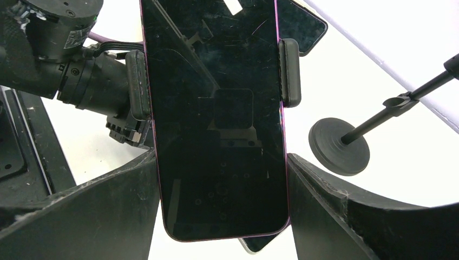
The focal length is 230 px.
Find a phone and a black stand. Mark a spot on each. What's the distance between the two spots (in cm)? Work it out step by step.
Phone: pixel (211, 38), depth ≈ 11.4 cm
Black stand: pixel (338, 144), depth ≈ 39.8 cm
Offset across the image ≈ 21.0 cm
Depth offset = 39.8 − 11.4 = 28.4 cm
Straight-line distance = √(offset across the image² + depth offset²) = √(21.0² + 28.4²) = 35.3 cm
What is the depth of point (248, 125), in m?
0.117
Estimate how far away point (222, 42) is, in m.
0.114
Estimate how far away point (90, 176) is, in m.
0.295
